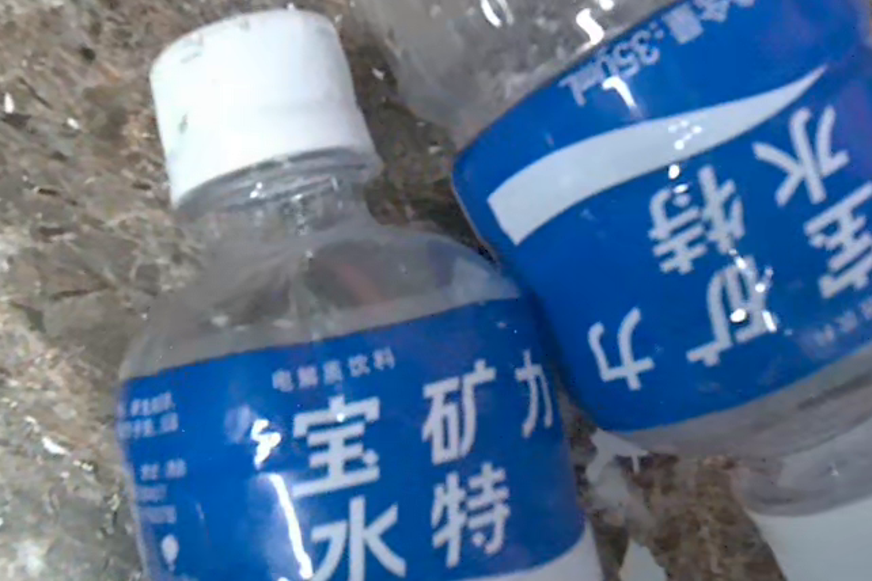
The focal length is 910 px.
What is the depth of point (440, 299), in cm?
11.5
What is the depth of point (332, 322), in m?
0.110
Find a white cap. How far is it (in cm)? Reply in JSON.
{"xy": [254, 97], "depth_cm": 12.6}
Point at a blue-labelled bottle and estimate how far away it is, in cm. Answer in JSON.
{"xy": [706, 175], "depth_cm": 11.2}
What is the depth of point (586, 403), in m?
0.133
